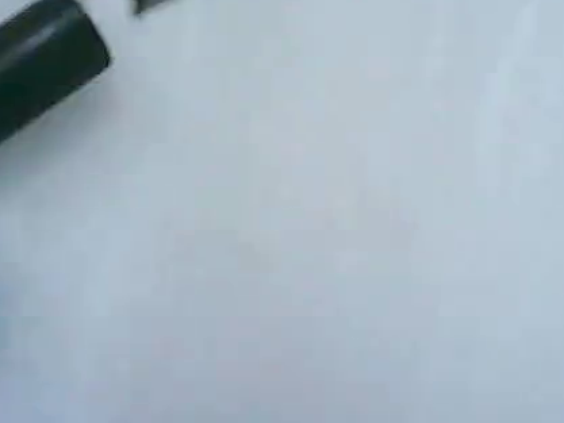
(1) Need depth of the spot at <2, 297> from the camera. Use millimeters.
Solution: approximately 290 millimetres
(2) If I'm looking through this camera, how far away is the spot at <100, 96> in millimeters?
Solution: approximately 281 millimetres
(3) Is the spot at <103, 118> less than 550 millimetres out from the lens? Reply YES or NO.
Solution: YES
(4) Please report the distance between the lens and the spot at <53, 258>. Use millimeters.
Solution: approximately 287 millimetres
